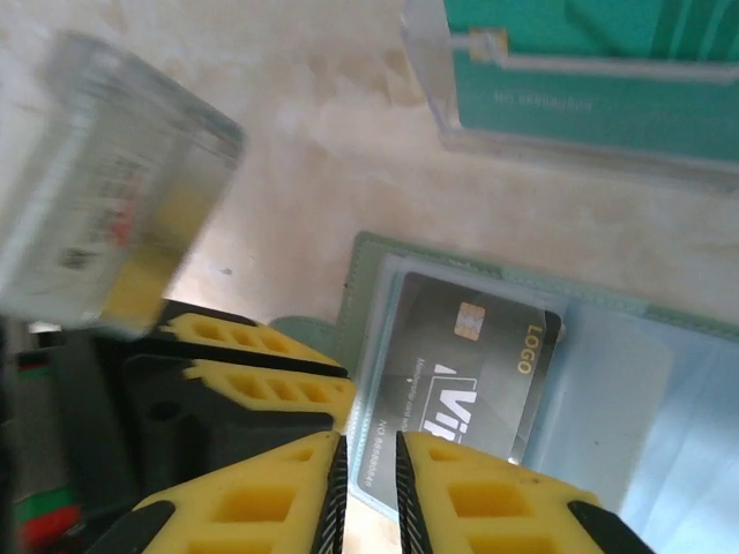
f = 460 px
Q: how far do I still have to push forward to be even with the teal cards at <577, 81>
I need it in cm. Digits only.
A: 5.9
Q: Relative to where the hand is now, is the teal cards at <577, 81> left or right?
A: right
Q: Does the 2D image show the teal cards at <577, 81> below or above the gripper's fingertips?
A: above
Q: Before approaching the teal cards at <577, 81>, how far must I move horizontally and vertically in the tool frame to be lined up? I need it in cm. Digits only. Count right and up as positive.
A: [5.4, 6.8]
